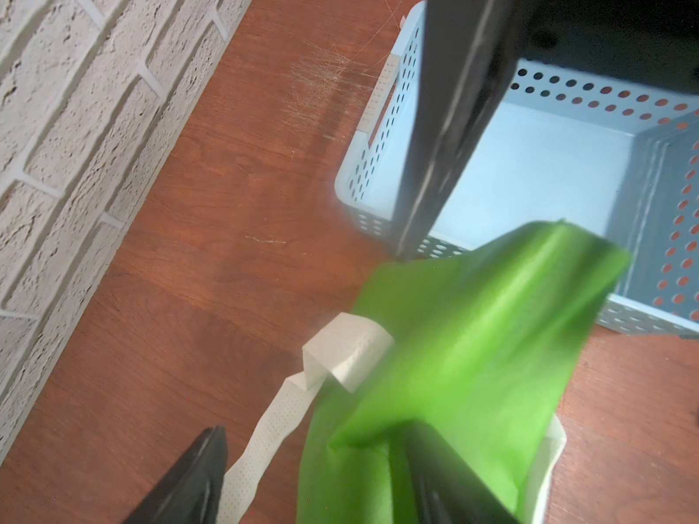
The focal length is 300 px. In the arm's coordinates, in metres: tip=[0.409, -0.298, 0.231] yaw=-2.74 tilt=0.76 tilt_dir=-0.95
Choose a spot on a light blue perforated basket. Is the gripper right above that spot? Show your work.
Light blue perforated basket: pixel (607, 154)
Where the gripper would land: (363, 381)
Error right in the picture ≈ 0.260 m
Error up in the picture ≈ 0.211 m
Picture right, in the arm's axes = (cos(yaw), sin(yaw)) = (cos(-2.74), sin(-2.74)) = (-0.920, -0.391)
Picture up, in the arm's axes = (-sin(yaw), cos(yaw)) = (0.391, -0.920)
Move = error right × picture right + error up × picture up = 0.260 × (-0.920, -0.391) + 0.211 × (0.391, -0.920) = (-0.157, -0.296) m
Target = tip + move = (0.409, -0.298) + (-0.157, -0.296) = (0.252, -0.594) m
Length of the move = √((-0.157)² + (-0.296)²) = 0.335 m
Lined up (within 0.02 m)? 0.335 ≥ 0.02, so no
